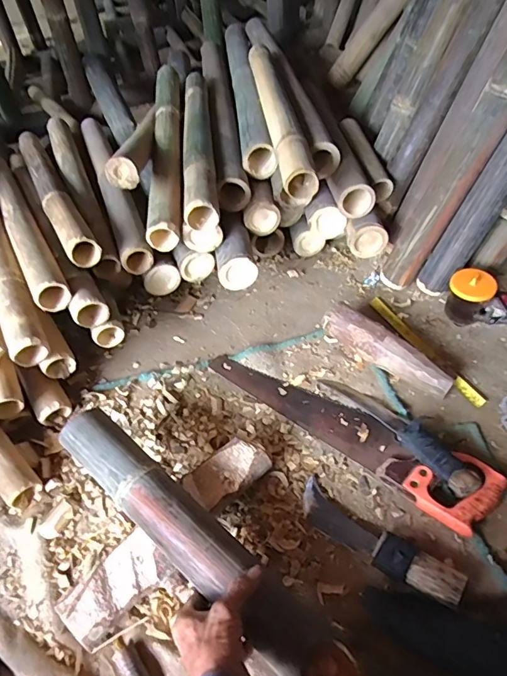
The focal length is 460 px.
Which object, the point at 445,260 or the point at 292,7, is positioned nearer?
the point at 445,260

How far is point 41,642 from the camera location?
1.881 feet

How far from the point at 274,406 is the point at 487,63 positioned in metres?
0.671

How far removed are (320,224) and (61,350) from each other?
0.536 meters

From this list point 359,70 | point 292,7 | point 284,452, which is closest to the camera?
point 284,452

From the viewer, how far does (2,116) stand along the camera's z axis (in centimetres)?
145.4

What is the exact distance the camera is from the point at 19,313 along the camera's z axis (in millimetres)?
724

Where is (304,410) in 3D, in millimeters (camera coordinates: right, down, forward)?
(88, 123, 777)

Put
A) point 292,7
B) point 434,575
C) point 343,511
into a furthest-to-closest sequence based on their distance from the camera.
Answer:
point 292,7, point 343,511, point 434,575

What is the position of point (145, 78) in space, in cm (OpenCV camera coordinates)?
(-37.9, -90.9, 159.9)

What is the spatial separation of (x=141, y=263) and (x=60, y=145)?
18.59 inches

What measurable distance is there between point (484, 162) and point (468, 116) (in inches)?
3.34

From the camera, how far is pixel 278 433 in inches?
29.67

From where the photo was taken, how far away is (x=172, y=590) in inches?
23.27

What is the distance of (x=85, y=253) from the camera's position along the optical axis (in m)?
0.775

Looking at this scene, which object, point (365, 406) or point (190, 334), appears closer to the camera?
point (365, 406)

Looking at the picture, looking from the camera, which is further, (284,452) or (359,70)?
(359,70)

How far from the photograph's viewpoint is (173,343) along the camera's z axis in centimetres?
90.0

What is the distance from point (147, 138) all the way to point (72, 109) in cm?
79.0

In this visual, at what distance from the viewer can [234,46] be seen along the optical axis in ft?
4.488

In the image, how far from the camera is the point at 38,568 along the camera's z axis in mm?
638

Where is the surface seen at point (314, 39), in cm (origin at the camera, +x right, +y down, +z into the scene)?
(24.3, -119.6, 182.3)

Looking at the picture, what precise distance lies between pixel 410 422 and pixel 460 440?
0.081 m
